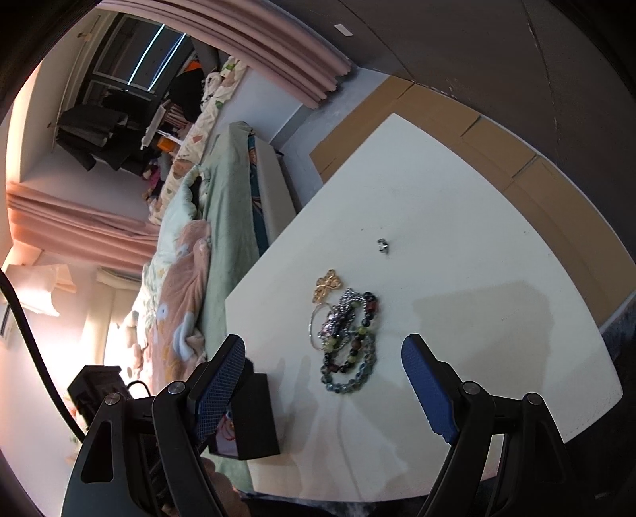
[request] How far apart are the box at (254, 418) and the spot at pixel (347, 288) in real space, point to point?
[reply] Approx. 7.7 in.
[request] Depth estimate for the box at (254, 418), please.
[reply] Approx. 10.1 in.
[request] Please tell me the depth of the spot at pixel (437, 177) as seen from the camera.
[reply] Approx. 7.6 in.
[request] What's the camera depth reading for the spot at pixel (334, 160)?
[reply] Approx. 43.7 in.
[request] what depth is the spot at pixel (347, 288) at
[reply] Approx. 9.7 in.
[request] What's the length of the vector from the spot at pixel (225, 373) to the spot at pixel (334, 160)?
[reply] Approx. 46.7 in.
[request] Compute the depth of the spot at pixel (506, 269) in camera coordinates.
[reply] Approx. 5.3 in.
